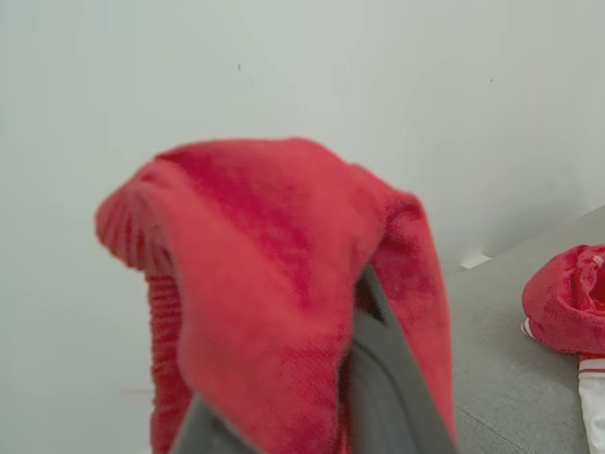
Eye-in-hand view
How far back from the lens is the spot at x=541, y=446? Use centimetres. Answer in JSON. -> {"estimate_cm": 47.2}
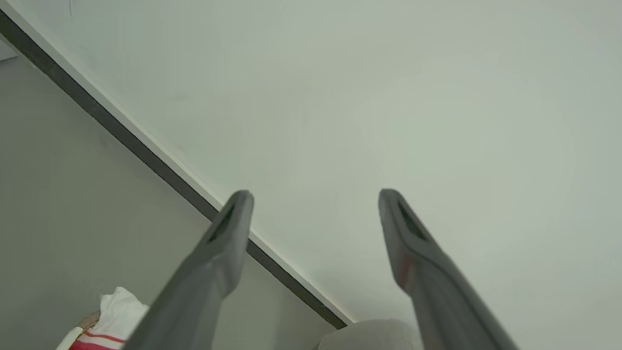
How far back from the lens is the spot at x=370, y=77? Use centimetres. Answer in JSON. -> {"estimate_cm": 62.4}
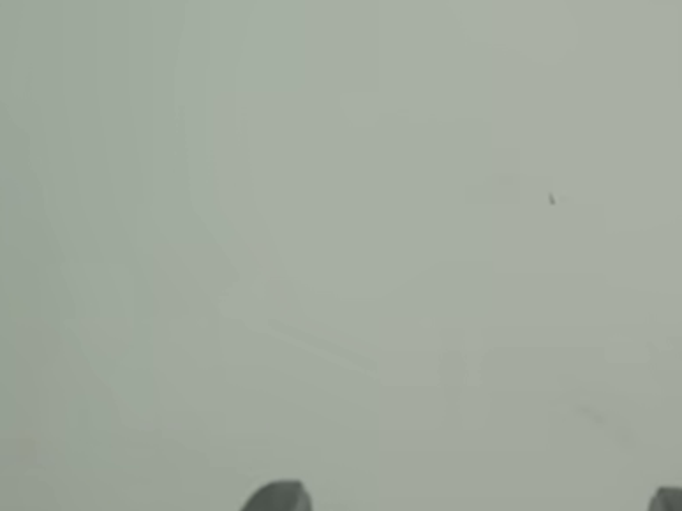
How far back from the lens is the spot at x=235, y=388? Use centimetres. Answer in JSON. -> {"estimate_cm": 64.7}
